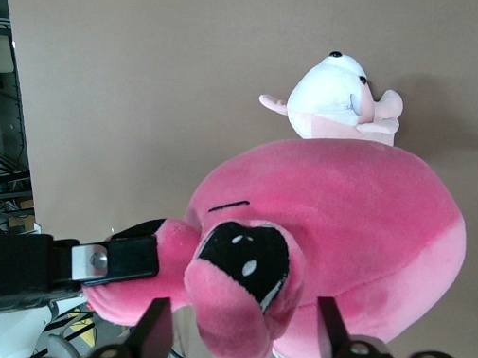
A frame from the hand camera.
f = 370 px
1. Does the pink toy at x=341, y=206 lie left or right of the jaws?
right
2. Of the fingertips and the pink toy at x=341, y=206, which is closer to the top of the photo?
the pink toy at x=341, y=206
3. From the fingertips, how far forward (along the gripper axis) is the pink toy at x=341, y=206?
about 32 mm
